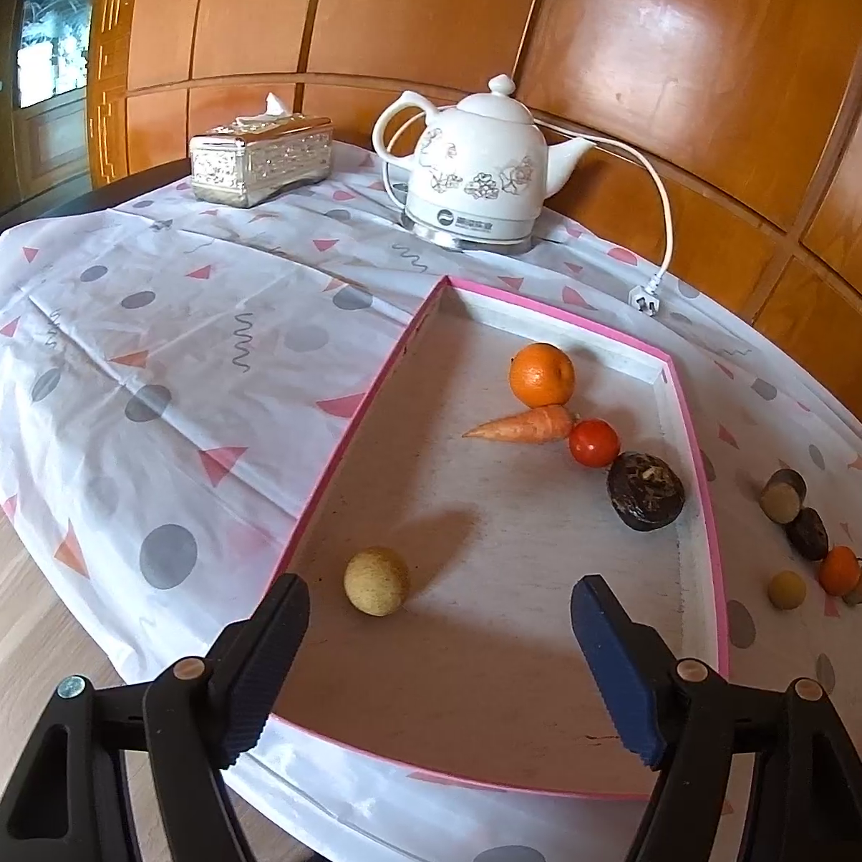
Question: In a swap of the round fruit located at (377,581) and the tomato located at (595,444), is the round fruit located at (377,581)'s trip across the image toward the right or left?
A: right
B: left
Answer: A

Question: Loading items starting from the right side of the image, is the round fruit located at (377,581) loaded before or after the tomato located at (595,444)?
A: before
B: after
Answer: B

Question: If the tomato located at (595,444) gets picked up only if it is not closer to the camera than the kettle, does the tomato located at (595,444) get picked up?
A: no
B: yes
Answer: A

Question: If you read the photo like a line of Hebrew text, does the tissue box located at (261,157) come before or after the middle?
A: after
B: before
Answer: A

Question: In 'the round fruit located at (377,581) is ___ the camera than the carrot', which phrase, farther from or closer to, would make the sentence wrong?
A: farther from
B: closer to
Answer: A

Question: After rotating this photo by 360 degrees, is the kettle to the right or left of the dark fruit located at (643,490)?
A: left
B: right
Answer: A

